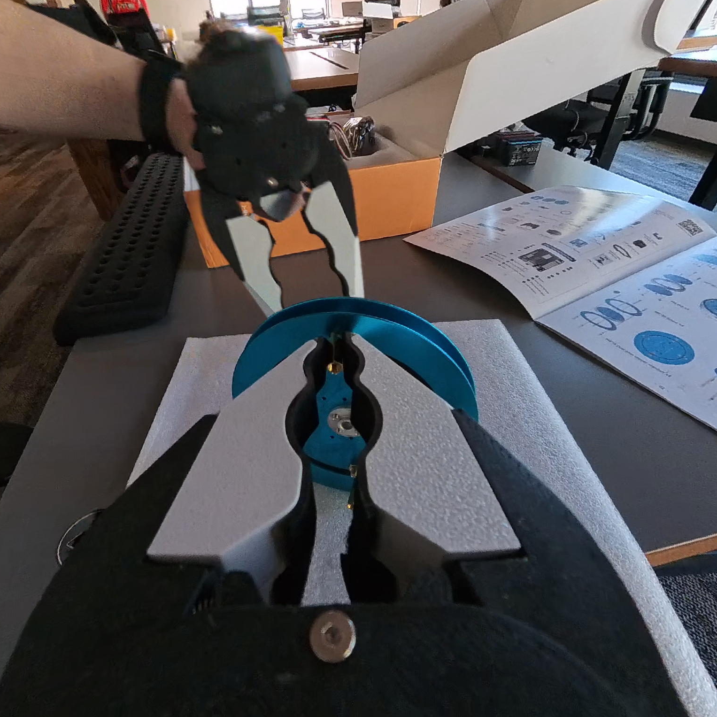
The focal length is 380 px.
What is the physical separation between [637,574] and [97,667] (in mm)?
231

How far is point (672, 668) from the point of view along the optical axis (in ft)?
0.529

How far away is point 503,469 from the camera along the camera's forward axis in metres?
0.081

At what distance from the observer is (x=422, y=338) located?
15.2 centimetres

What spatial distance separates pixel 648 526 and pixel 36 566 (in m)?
0.331

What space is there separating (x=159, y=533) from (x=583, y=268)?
0.434 metres

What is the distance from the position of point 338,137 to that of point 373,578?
1.595ft

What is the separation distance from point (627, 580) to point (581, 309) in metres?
0.239

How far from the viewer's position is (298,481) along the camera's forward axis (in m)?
0.076

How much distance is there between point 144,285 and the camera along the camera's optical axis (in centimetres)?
37.1

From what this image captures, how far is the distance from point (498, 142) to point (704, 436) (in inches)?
24.63

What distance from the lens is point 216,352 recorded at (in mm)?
320

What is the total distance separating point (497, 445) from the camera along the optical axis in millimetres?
87

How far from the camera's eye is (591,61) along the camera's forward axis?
443 mm

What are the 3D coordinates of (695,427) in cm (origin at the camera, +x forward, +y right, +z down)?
(25.8, 21.9, 4.6)

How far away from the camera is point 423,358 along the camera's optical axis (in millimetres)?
156

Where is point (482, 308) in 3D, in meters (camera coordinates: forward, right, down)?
(0.368, 0.115, -0.047)

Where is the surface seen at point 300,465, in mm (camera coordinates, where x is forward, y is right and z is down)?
(79, -13, 23)
